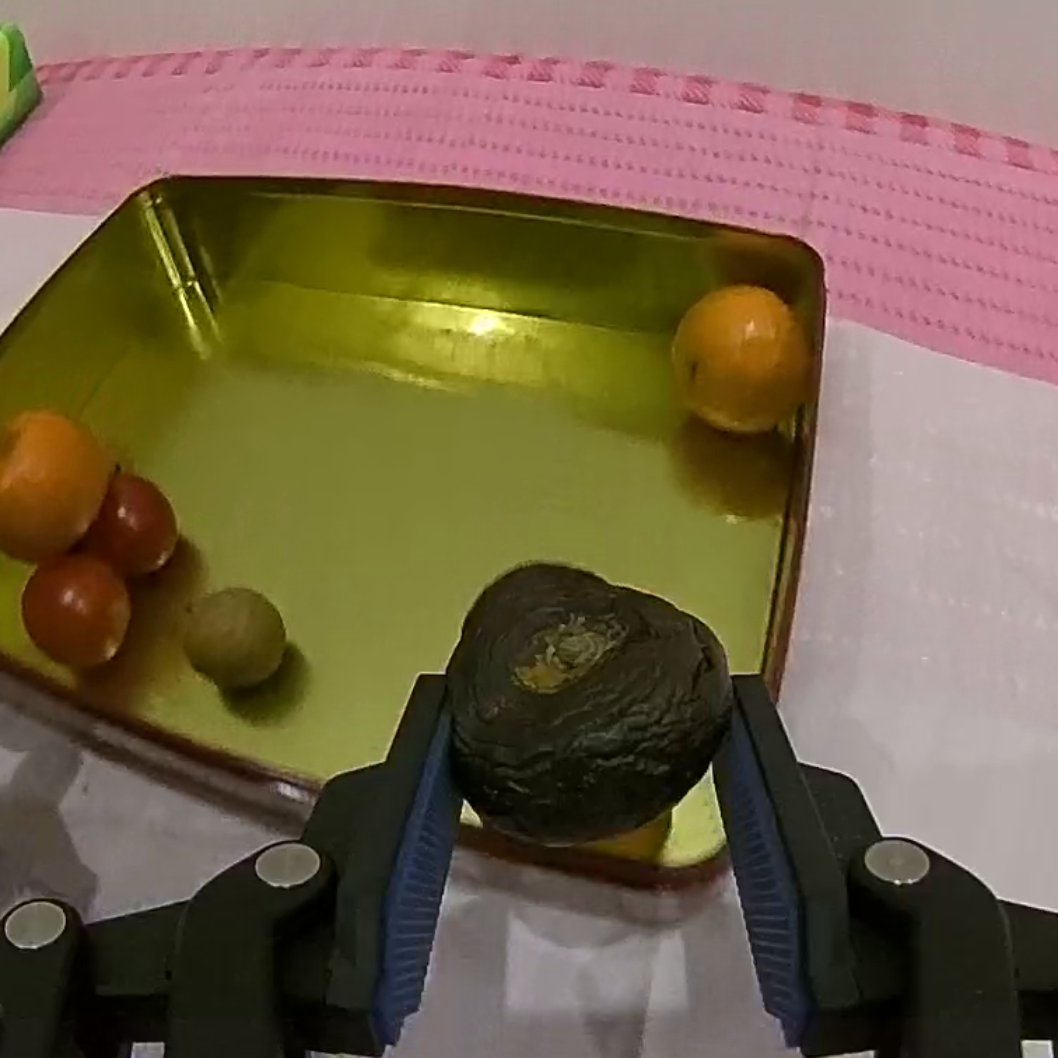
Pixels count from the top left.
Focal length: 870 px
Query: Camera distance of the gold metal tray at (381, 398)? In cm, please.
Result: 26.6 cm
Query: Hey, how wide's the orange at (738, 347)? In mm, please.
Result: 38 mm
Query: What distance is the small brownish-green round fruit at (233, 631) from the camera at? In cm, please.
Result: 19.1 cm
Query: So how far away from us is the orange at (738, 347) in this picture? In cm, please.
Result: 22.5 cm
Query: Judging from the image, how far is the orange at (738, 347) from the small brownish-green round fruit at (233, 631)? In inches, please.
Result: 5.8 in
